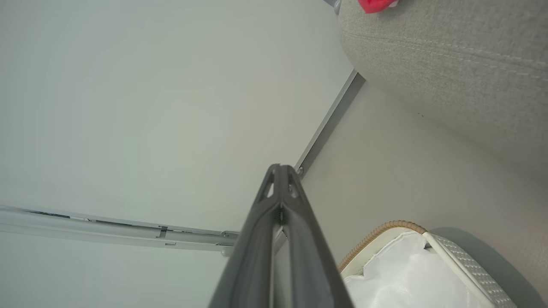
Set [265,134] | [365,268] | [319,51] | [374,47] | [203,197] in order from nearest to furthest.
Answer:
[374,47] → [365,268] → [319,51] → [265,134] → [203,197]

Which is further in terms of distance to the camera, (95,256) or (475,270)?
(95,256)

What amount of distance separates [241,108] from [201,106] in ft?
0.376

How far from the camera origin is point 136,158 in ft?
2.147

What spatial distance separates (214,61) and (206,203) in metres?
0.521

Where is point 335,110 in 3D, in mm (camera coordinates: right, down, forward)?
(205, -139, 699)

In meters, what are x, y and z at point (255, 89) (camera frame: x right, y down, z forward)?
(-0.054, -0.182, 0.609)

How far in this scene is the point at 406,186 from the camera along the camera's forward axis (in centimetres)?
46.8

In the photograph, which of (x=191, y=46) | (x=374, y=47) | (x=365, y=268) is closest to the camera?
(x=374, y=47)

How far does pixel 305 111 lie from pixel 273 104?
0.108 meters

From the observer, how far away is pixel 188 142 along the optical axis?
658 mm

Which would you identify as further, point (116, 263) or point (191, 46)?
point (116, 263)

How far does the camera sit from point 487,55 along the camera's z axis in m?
0.134

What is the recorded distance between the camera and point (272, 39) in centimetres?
54.6

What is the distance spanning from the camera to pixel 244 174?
76.8 centimetres

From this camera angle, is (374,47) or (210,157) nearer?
(374,47)

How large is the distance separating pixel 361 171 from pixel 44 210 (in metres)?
1.046

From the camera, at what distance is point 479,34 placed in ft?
0.445

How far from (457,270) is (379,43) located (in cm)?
27.5

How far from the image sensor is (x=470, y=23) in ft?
0.462

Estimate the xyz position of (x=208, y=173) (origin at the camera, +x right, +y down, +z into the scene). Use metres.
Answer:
(-0.229, 0.077, 0.737)

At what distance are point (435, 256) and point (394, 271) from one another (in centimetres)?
7.8

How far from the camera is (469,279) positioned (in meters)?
0.223
